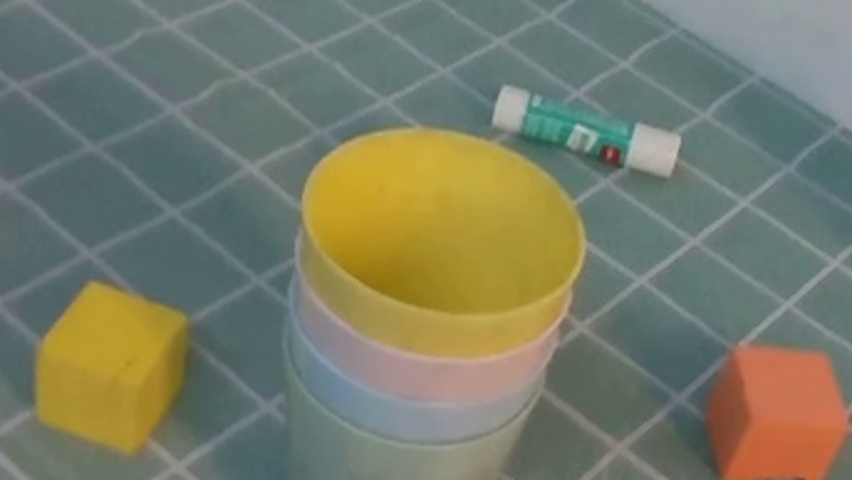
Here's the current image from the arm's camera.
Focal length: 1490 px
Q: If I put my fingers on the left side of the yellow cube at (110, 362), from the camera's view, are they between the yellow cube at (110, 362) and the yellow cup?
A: No.
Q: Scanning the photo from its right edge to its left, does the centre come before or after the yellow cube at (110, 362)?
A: Before.
